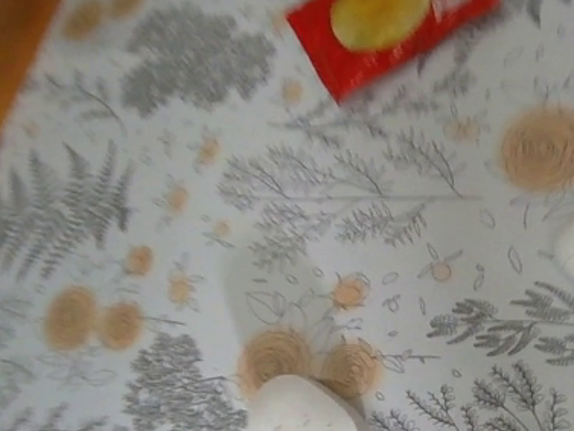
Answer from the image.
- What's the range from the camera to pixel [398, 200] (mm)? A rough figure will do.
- I'd estimate 304 millimeters.
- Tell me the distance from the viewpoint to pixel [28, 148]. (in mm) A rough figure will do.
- The depth is 458 millimeters.
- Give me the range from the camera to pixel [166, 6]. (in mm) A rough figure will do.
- 446 millimeters, roughly.
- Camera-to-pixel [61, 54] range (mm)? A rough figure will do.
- The camera is 482 millimeters from pixel [61, 54].
